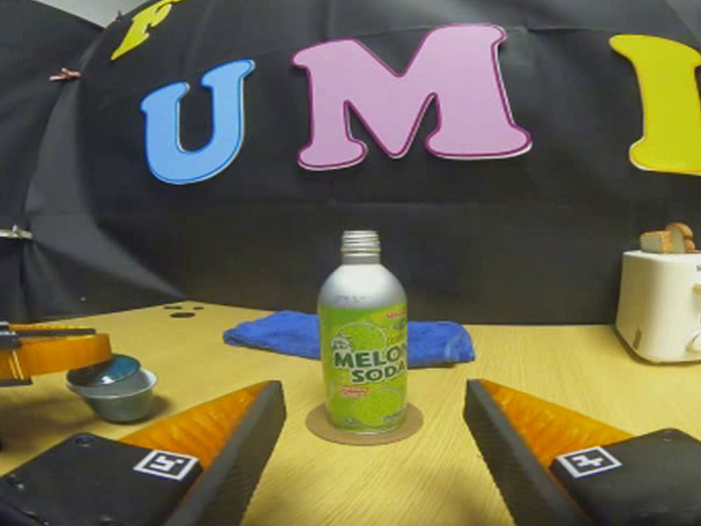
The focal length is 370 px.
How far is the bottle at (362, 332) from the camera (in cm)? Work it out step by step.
Real size ≈ 6.7 cm
Endpoints: (319, 335), (408, 330)
Apparent size = √((408 - 319)² + (335 - 330)²) = 89 px
Distance = focal length × real size / apparent size = 370 × 6.7 / 89 = 27.9 cm
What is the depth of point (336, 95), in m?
0.572
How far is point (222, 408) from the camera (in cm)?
12.5
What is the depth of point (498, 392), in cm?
13.9
